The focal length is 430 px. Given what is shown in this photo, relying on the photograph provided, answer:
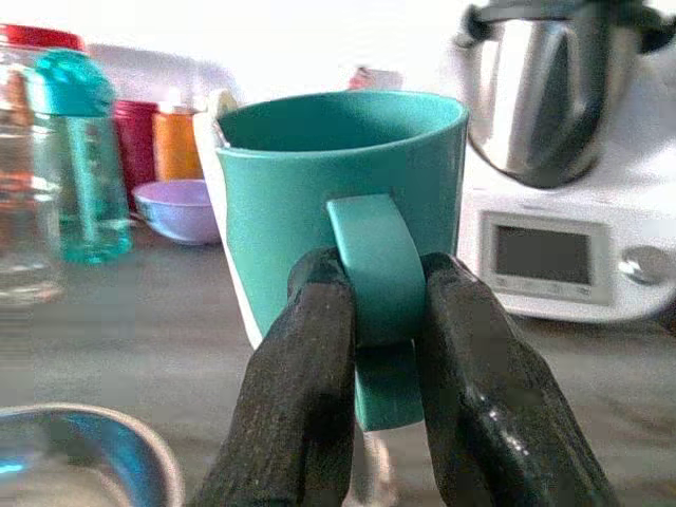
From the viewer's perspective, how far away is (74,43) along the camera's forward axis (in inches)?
24.04

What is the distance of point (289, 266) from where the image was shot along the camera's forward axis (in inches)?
4.41

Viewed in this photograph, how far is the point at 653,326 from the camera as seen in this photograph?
0.431m

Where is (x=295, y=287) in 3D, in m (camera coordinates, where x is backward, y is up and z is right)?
(-0.082, -0.007, -0.008)

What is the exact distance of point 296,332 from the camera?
65 mm

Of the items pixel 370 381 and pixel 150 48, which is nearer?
pixel 370 381

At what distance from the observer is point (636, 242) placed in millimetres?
414

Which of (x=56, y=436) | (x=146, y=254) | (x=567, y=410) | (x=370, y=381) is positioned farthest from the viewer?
(x=146, y=254)

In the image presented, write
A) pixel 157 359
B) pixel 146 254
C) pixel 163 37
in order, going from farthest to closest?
pixel 163 37 > pixel 146 254 > pixel 157 359

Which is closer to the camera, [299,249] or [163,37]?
[299,249]

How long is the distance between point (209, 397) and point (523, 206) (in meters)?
0.344

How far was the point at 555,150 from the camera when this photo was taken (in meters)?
0.406

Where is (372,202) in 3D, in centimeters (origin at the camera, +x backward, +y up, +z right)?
(-9.5, 1.0, 0.7)

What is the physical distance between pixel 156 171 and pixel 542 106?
50.5cm

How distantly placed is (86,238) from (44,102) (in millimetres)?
134

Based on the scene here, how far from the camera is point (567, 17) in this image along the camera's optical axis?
1.268 ft

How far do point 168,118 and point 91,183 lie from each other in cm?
18.8

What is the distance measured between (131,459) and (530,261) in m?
0.362

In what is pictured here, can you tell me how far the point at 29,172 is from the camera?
358 millimetres

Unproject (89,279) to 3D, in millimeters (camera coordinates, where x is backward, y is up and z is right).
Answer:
(-437, -31, -253)

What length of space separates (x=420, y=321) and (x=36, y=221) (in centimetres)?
39.9

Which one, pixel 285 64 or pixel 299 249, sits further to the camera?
pixel 285 64

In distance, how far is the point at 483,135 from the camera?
1.564 feet
